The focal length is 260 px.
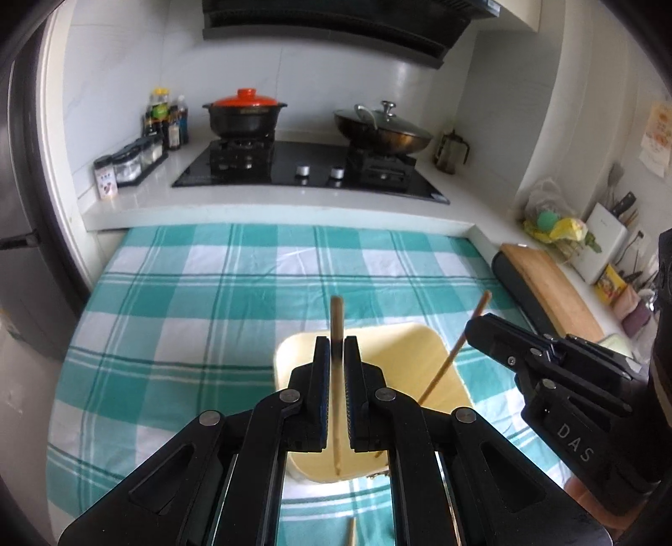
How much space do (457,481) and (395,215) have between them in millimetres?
572

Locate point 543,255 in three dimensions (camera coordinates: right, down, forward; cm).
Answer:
(58.2, -6.1, 54.5)

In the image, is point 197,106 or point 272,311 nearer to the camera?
point 272,311

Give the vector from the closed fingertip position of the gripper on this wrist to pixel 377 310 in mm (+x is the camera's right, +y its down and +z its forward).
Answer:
(72, 18, 289)

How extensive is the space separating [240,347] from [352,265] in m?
0.260

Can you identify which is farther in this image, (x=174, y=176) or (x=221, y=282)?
(x=174, y=176)

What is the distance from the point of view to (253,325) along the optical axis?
0.360 m

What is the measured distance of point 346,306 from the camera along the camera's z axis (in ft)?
1.364

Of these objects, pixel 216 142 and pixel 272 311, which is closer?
pixel 272 311

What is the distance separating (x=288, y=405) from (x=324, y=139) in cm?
104.5

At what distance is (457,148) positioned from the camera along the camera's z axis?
89.4 centimetres

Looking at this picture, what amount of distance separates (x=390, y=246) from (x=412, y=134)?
1.127 feet

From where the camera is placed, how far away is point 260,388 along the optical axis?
29.3 cm

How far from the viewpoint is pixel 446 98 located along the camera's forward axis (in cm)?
85.3

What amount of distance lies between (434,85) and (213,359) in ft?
3.948

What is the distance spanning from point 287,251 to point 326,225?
0.117 m

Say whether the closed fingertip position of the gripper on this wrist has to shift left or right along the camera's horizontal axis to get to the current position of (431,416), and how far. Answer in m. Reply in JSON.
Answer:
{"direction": "right", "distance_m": 0.031}

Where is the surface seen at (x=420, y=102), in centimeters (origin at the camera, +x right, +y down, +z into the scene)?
(36.6, -74.0, 86.8)

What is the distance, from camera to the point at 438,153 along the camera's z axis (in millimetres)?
979

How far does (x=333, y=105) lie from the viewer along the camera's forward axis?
0.856 m

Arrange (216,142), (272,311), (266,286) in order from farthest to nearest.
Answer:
1. (216,142)
2. (266,286)
3. (272,311)

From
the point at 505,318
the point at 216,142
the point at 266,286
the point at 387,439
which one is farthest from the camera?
the point at 216,142

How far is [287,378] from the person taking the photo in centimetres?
19.0

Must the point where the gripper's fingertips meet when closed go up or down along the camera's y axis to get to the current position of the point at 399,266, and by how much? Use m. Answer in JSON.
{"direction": "up", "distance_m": 0.059}

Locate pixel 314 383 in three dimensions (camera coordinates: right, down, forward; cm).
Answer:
(-0.7, 3.7, 8.5)

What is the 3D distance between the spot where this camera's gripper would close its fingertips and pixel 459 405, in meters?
0.155

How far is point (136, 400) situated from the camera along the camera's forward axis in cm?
23.4
